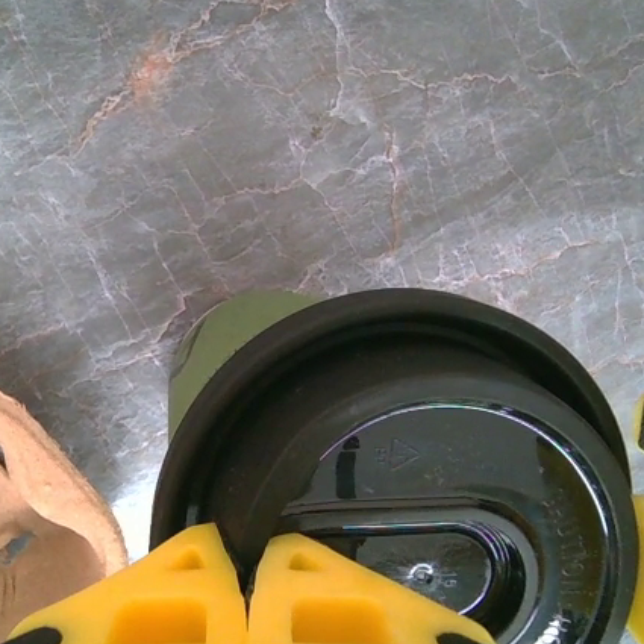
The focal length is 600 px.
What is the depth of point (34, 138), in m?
0.187
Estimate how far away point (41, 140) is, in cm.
18.8
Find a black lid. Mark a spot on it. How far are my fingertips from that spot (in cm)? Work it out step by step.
Where the fingertips would meet: at (247, 564), depth ≈ 9.4 cm
Black lid: at (414, 429), depth ≈ 9.0 cm
Forward = object depth - fingertip depth = 9.0 - 9.4 = -0.4 cm
Right of the fingertips ≈ 2.5 cm
Down from the fingertips ≈ -2.2 cm
Total distance = √(forward² + right² + down²) = √((-0.4)² + 2.5² + (-2.2)²) = 3.4 cm
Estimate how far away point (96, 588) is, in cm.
7.3
